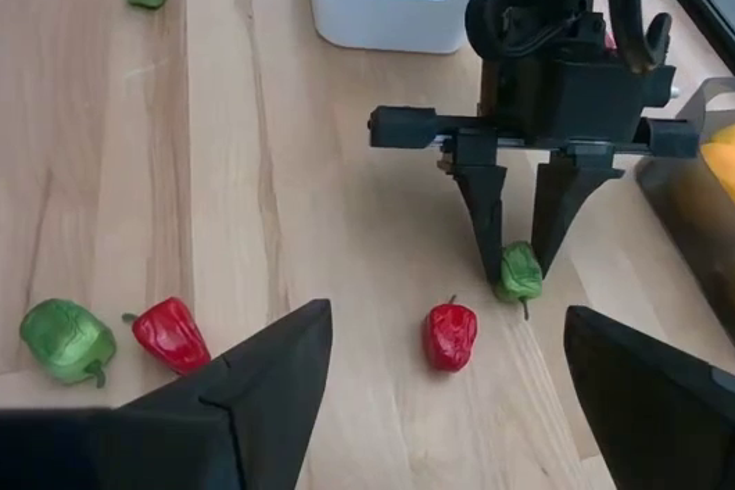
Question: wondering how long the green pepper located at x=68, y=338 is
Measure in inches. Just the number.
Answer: 1.6

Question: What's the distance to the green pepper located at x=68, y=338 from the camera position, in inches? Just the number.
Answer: 7.5

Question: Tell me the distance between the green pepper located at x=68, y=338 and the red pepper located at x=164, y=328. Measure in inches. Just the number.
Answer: 1.5

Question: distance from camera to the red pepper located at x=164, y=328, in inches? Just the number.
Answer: 7.9

